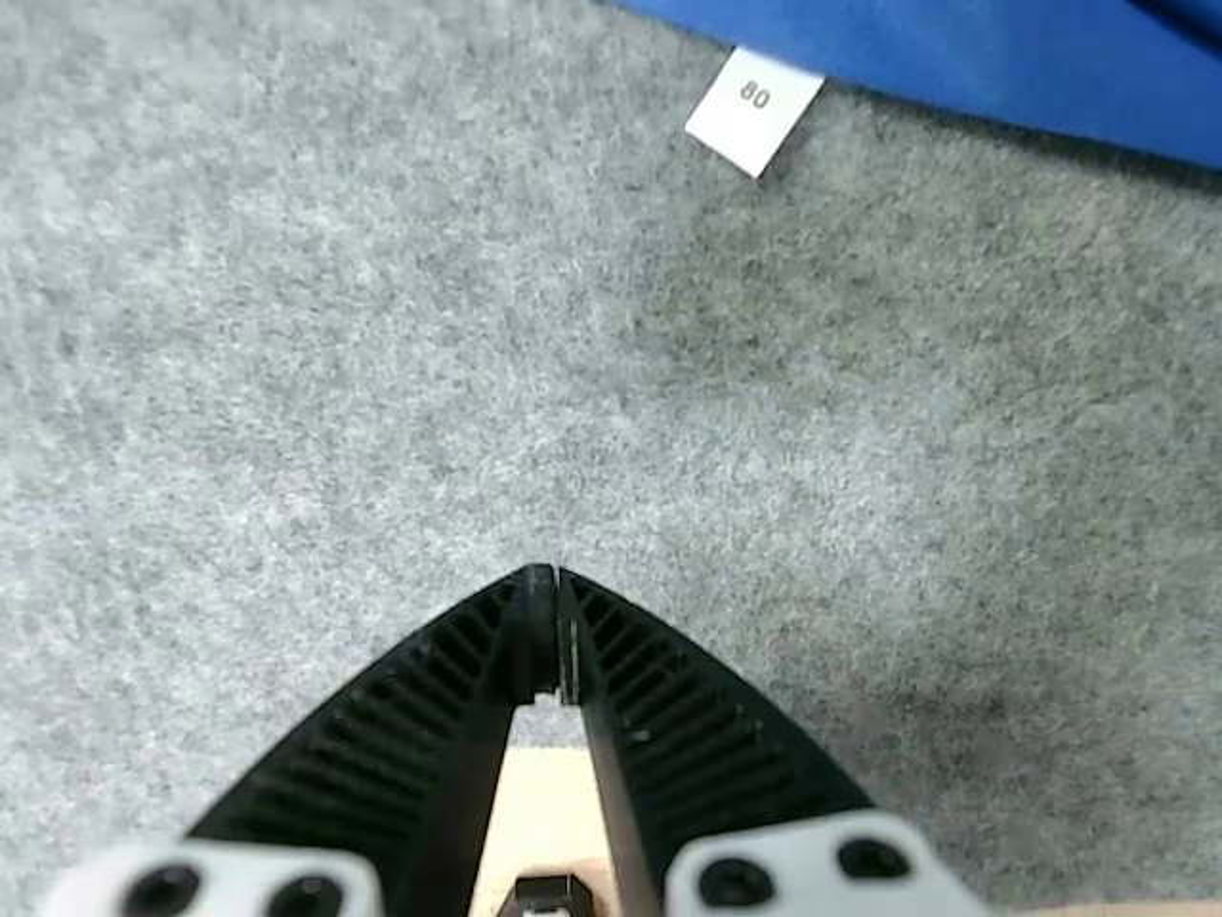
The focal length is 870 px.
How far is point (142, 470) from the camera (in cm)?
16.3
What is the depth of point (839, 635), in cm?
16.6
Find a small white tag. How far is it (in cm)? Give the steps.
Pixel: (753, 109)
Endpoints: (716, 79), (792, 130)
Span in the image = √((792 - 716)² + (130 - 79)²) = 92 px
True span ≈ 1.4 cm
Distance from the camera = focal length · true span / span in the image = 870 · 1.4 / 92 = 13.2 cm
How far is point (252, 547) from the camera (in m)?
0.167
